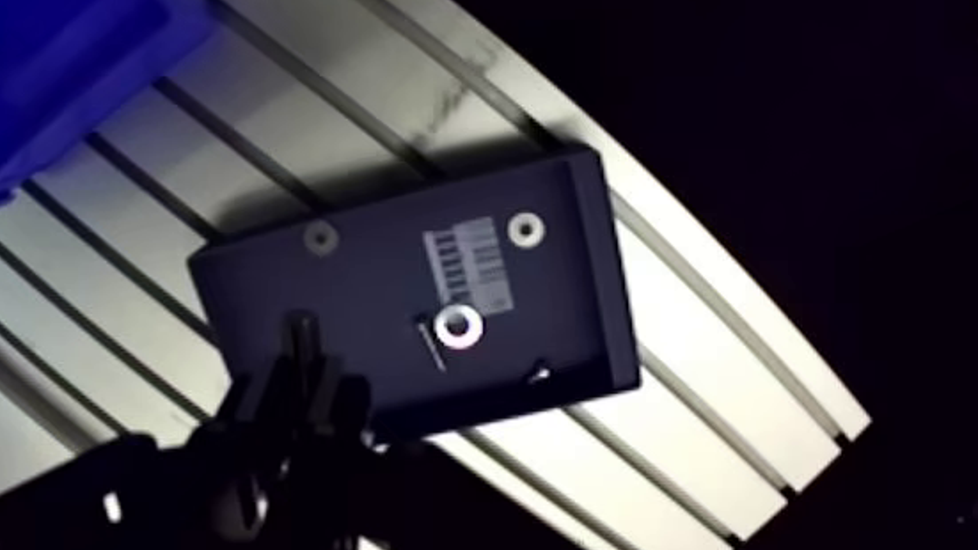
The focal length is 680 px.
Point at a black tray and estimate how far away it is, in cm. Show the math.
Location: (368, 309)
Edge pixels: (228, 368), (619, 264)
Size in the image = sqrt((619 - 228)^2 + (368 - 264)^2) = 405 px
Physical size: about 21.1 cm
Distance from the camera = focal length * physical size / size in the image = 680 * 21.1 / 405 = 35.4 cm
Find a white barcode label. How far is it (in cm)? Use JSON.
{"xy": [473, 261], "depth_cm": 34.5}
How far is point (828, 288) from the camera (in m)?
1.31
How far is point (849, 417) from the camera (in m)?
0.38
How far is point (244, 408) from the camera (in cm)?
15.2
